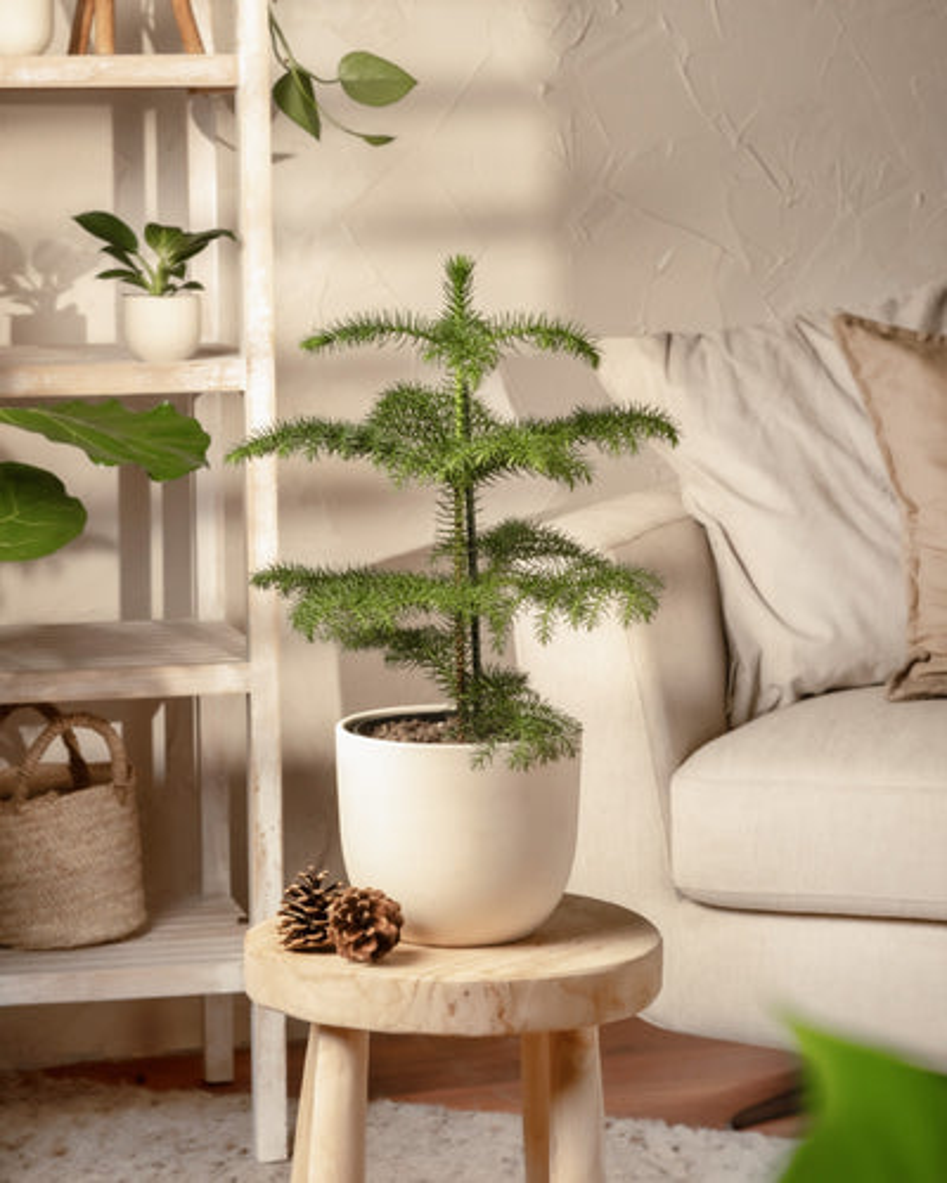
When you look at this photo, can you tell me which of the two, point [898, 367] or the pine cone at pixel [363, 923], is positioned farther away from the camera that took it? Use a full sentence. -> For point [898, 367] versus the pine cone at pixel [363, 923], the deeper object is point [898, 367].
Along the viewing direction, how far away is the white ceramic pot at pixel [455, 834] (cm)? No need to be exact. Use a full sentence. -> The white ceramic pot at pixel [455, 834] lies at roughly 185 centimetres from the camera.
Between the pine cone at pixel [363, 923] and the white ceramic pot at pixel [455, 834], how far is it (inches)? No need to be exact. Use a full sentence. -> distance from the white ceramic pot at pixel [455, 834] to the pine cone at pixel [363, 923] is roughly 4 inches
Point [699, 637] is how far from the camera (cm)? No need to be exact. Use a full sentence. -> In camera coordinates, point [699, 637] has a depth of 237 centimetres.
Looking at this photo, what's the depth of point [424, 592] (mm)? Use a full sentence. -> The estimated depth of point [424, 592] from the camera is 1884 millimetres.
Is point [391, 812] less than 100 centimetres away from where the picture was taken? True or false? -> False.
